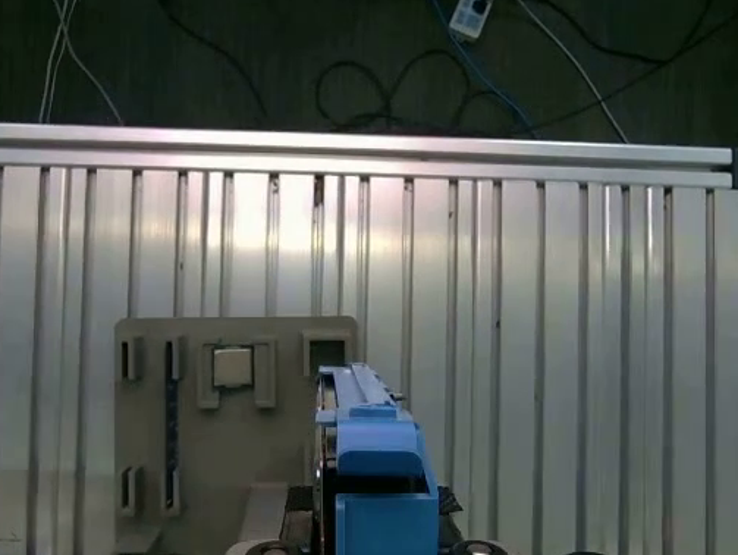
The estimated depth of the grey plastic fixture located at column 238, row 414 from the camera is 488 millimetres.
The estimated depth of the surface at column 656, row 107 from the camera is 1459 millimetres.
The estimated depth of the surface at column 250, row 113 from the camera is 1355 millimetres.
